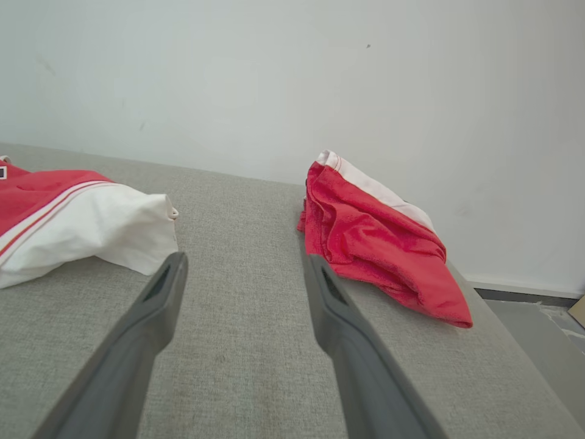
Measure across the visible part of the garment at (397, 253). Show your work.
Actual size ~ 15.9 cm
Endpoints: (306, 194), (463, 297)
Apparent size = sqrt((463 - 306)**2 + (297 - 194)**2) = 188 px
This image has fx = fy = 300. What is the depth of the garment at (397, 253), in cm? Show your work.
Distance from the camera = focal length * actual size / apparent size = 300 * 15.9 / 188 = 25.4 cm
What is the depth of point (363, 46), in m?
0.509
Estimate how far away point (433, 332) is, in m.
0.250
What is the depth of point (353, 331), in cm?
7.7
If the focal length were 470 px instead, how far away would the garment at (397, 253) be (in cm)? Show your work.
Distance from the camera = focal length * actual size / apparent size = 470 * 15.9 / 188 = 39.8 cm
